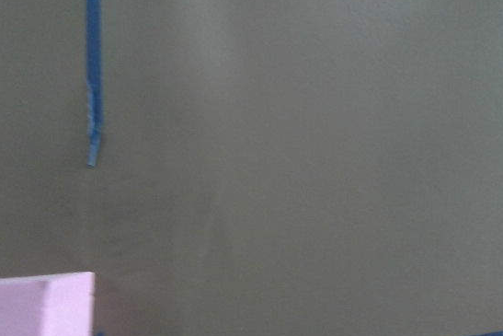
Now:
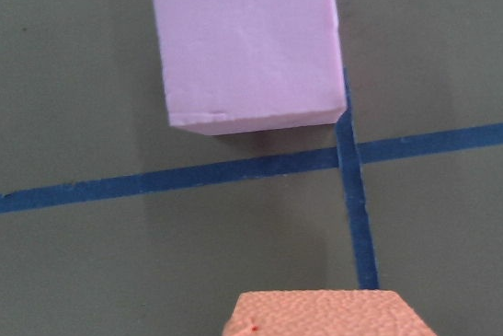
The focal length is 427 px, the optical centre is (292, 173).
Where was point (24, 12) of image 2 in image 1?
out of view
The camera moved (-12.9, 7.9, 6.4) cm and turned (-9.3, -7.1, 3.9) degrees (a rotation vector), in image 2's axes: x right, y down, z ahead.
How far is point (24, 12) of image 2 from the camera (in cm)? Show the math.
Match in image 1: out of view, so can't triangulate
Depth ≈ 20.1 cm
